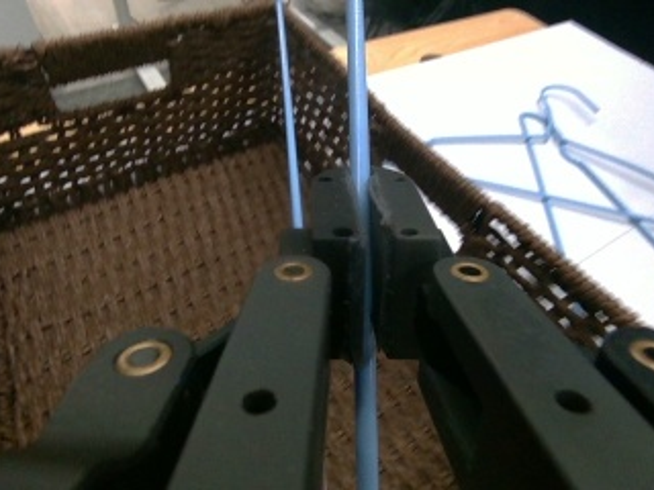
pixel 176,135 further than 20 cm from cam yes
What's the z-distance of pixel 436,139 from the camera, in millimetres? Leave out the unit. 445
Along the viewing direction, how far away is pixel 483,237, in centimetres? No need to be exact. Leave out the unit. 24
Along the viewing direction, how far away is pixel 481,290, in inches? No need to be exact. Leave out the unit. 3
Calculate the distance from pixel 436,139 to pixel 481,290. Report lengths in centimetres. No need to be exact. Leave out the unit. 40
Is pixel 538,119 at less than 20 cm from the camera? no
